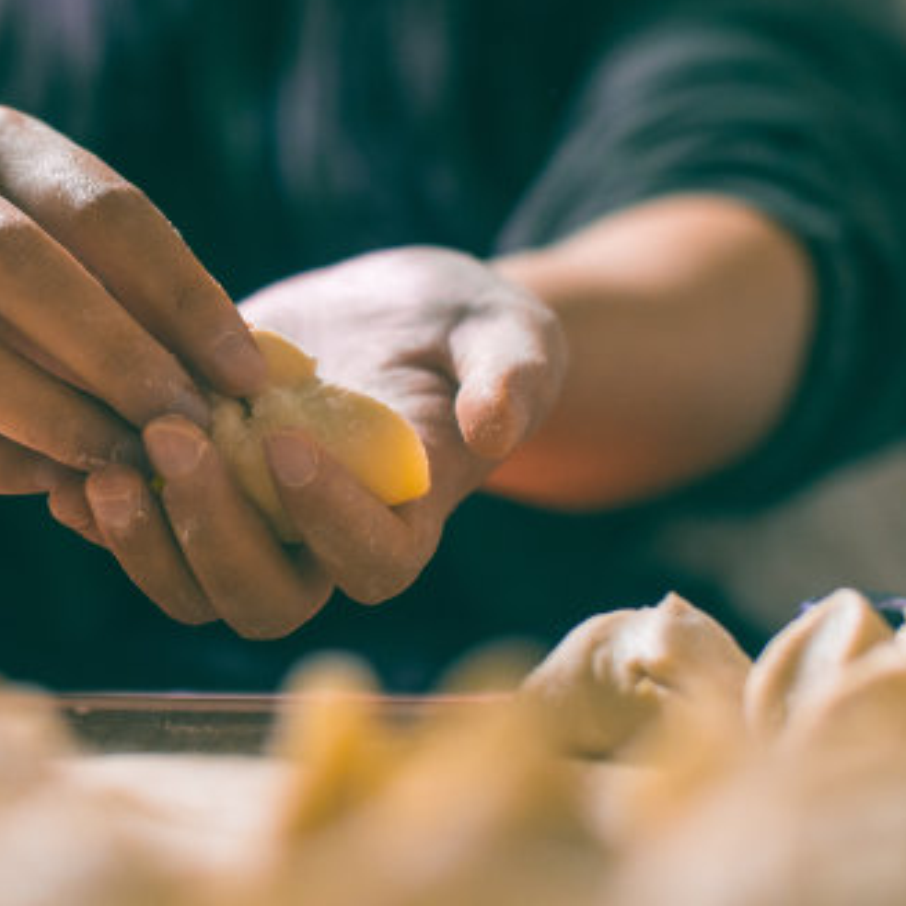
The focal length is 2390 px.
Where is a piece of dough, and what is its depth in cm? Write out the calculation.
Position in the image: (636, 675)
Opposite edges: (537, 702), (738, 647)
Apparent size = √((738 − 537)² + (702 − 647)²) = 208 px
Actual size ≈ 4.6 cm
Distance from the camera = focal length × actual size ÷ apparent size = 2390 × 4.6 ÷ 208 = 52.9 cm
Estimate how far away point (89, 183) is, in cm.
57.8
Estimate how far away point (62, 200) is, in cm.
57.7
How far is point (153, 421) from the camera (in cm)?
56.7
